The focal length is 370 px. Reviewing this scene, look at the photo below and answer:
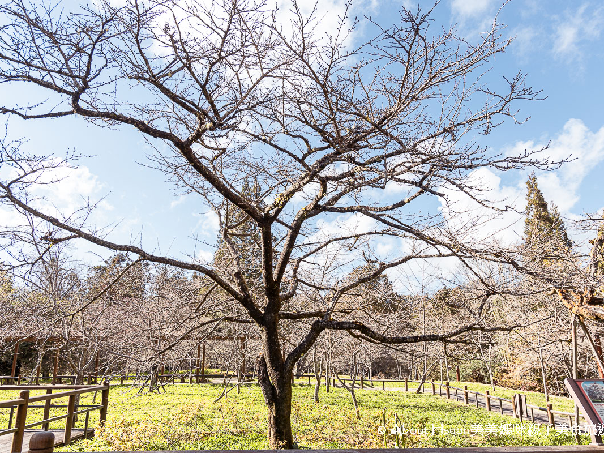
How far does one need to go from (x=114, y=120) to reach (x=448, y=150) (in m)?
4.60

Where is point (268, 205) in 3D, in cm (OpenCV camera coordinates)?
(-58, -36, 643)

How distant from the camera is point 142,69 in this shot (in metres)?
4.49

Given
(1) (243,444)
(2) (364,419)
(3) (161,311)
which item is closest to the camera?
(3) (161,311)

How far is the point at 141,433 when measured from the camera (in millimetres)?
7353

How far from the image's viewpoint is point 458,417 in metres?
13.0

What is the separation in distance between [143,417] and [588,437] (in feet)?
39.0

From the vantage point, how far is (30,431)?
782 centimetres

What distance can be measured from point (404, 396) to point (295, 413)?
1125 centimetres

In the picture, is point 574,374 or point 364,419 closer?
point 574,374

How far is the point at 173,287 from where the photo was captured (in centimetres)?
871

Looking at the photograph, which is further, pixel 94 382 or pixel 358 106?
pixel 94 382

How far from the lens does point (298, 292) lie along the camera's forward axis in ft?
33.7

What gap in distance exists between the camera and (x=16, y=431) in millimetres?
5408

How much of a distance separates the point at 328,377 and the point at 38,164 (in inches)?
635

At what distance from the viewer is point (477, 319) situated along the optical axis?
6.49 meters

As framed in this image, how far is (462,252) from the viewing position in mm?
5760

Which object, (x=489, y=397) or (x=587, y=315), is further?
(x=489, y=397)

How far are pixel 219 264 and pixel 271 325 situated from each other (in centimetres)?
294

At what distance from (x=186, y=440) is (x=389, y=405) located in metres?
9.75

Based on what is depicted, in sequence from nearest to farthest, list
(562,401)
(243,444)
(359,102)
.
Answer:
(359,102), (243,444), (562,401)

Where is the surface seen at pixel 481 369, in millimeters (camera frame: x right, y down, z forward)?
(13556, 10813, 28264)

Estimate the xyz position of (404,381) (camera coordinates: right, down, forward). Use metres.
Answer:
(6.73, 10.20, 24.52)
